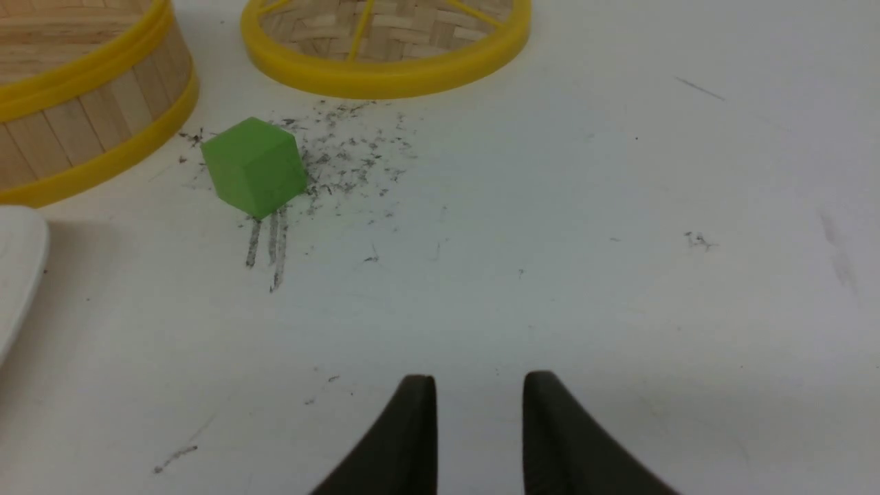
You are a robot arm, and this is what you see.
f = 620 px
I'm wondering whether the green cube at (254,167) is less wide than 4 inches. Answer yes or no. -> yes
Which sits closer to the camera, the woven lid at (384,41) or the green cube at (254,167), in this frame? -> the green cube
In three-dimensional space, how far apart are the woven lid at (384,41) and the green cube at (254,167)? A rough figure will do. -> about 6 inches
